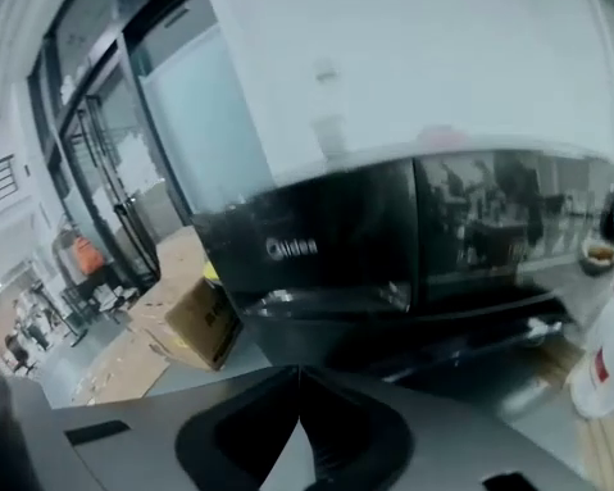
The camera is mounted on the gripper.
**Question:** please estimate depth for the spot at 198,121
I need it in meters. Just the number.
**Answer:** 1.091

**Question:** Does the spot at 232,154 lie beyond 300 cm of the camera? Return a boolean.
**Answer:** false

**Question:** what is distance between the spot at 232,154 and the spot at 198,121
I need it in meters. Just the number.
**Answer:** 0.347

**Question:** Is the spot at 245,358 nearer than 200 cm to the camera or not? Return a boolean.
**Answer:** true

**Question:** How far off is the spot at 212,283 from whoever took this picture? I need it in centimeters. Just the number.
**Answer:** 83.2

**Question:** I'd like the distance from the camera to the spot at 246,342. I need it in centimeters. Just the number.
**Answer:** 102.3

